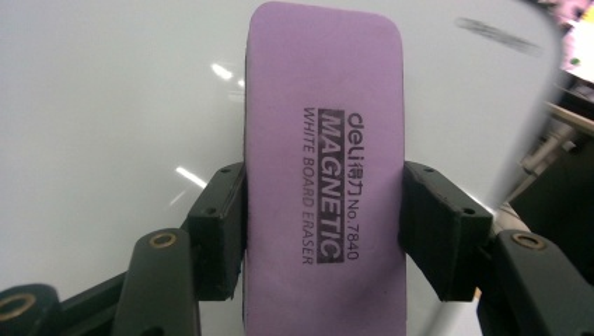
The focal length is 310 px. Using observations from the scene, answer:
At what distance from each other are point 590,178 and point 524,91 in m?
1.77

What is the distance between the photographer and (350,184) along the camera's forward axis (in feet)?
0.30

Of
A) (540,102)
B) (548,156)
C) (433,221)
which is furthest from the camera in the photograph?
(548,156)

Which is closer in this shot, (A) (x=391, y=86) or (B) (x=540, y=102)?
(A) (x=391, y=86)

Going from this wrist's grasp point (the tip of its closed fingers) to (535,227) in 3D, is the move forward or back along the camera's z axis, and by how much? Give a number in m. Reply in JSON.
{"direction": "forward", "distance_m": 1.471}

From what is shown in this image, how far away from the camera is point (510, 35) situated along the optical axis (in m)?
0.13

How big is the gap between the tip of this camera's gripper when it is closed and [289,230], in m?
0.03

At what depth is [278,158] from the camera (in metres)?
0.09

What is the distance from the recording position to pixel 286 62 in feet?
0.29

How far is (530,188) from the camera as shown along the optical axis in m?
1.67

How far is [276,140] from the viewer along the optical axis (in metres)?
0.09

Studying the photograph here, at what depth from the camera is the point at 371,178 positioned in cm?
9.2

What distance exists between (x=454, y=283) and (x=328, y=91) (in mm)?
61

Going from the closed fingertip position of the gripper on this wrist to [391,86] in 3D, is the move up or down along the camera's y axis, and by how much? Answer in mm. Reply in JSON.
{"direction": "up", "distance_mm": 34}

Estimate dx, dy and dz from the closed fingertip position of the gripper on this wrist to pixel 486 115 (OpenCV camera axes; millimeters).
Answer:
(71, -31, 14)

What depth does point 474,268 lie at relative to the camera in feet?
0.24

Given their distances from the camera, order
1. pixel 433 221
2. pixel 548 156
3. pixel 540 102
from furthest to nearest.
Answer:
pixel 548 156
pixel 540 102
pixel 433 221

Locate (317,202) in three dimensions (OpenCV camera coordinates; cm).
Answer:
(0.6, 1.0, 9.0)

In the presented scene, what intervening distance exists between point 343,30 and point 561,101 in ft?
3.31

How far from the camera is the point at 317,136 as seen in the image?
0.296ft

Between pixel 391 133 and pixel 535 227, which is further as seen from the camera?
pixel 535 227

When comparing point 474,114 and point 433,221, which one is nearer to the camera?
point 433,221

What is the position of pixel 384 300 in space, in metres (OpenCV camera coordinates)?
(0.027, 0.041, 0.093)

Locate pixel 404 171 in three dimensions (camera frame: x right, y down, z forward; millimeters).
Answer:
(33, 1, 94)

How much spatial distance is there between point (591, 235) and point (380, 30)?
1.78 metres

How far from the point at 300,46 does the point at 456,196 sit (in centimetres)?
6.0
